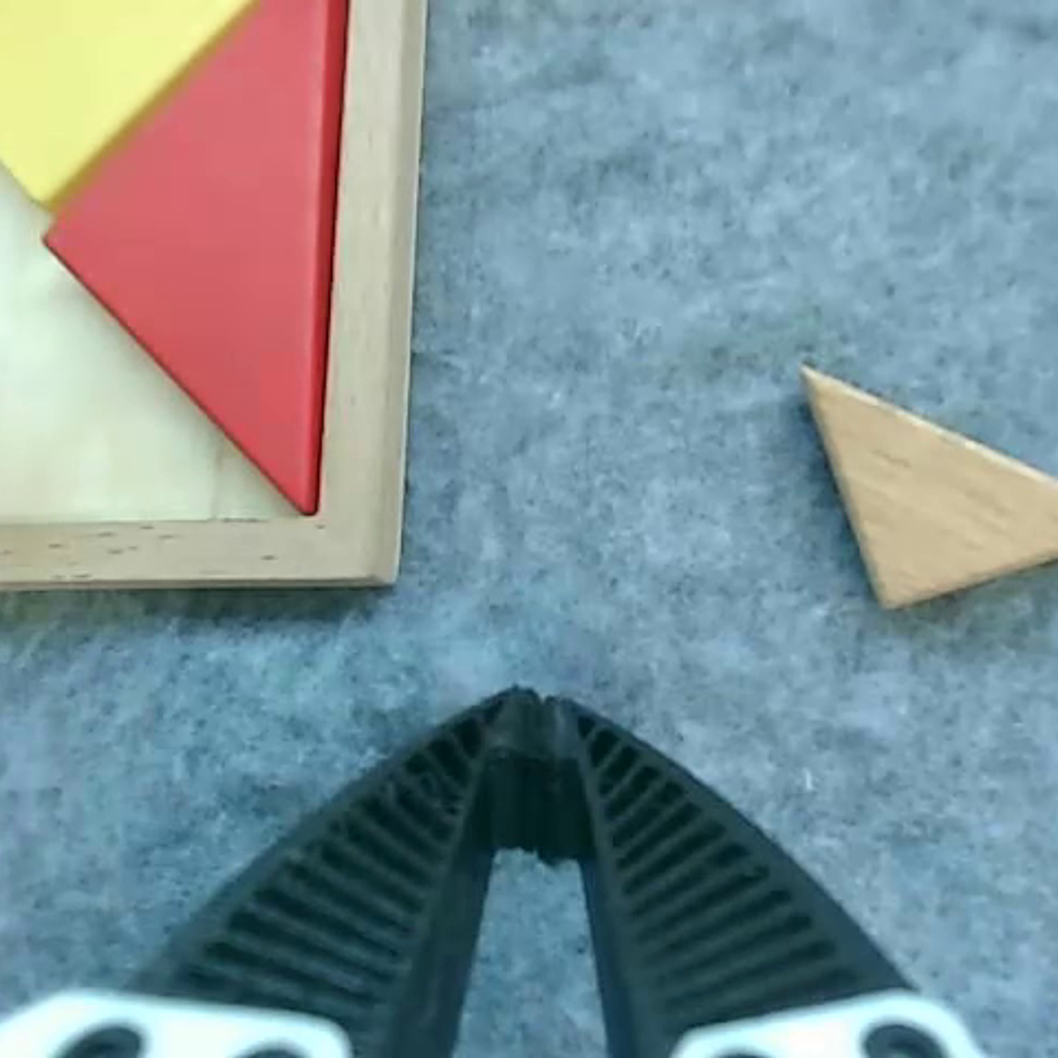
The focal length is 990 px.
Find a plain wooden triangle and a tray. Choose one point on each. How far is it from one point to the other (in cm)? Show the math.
Plain wooden triangle: at (942, 501), depth ~ 12.6 cm
Tray: at (393, 331), depth ~ 14.9 cm
Offset across the image ~ 7.9 cm
Depth offset = 14.9 - 12.6 = 2.3 cm
Straight-line distance = sqrt(offset across the image**2 + depth offset**2) = sqrt(7.9**2 + 2.3**2) = 8.2 cm
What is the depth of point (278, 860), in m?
0.094
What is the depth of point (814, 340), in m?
0.140
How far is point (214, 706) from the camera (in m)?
0.147
